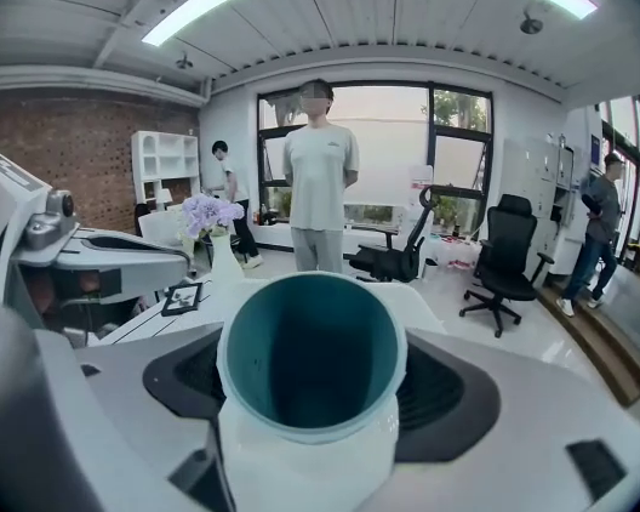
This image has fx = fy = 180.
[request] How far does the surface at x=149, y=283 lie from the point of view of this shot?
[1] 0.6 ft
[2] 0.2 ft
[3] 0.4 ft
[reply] [3] 0.4 ft
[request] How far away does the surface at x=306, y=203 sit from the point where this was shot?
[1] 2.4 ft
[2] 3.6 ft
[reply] [2] 3.6 ft
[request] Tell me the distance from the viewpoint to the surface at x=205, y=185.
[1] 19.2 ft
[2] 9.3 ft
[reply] [2] 9.3 ft
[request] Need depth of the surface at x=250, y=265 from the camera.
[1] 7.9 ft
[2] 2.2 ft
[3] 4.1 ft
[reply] [1] 7.9 ft
